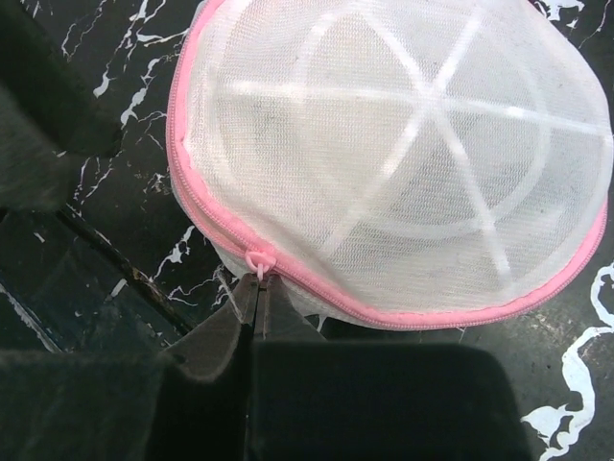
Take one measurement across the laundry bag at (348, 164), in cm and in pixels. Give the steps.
Physical size ≈ 15.1 cm
Edge pixels: (169, 164), (611, 164)
Size in the image = 611 − 169 = 442 px
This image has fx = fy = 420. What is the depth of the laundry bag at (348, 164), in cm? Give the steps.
Depth = focal length × physical size / size in the image = 420 × 15.1 / 442 = 14.3 cm
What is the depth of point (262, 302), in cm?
11.1
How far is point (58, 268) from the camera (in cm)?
28.4
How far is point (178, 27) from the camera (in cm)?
29.3
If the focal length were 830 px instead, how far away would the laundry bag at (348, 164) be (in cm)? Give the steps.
Depth = focal length × physical size / size in the image = 830 × 15.1 / 442 = 28.4 cm
